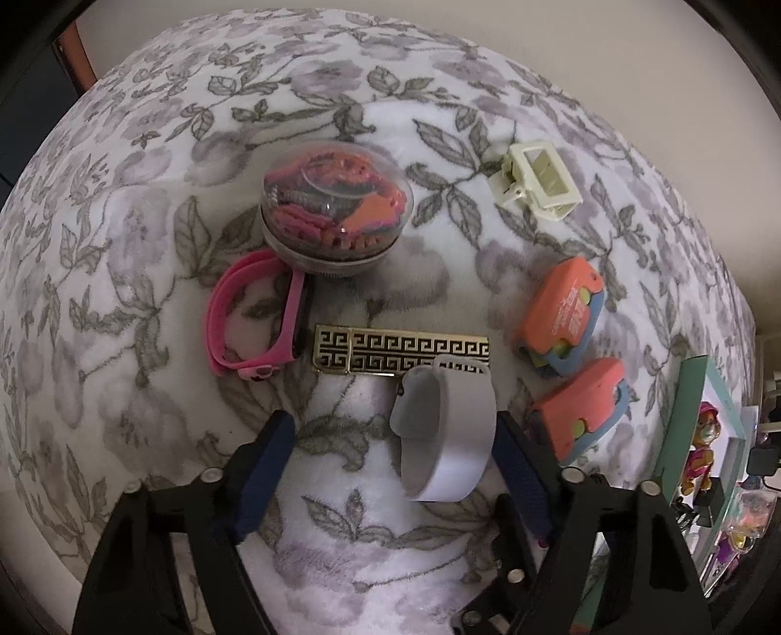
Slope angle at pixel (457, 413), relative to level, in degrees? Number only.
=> 20
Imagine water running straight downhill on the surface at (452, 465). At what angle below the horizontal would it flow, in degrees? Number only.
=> 15
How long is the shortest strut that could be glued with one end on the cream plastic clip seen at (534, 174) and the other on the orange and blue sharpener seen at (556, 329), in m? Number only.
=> 0.03
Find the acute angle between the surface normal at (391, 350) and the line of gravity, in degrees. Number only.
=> 1
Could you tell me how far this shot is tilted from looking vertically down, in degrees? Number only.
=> 15
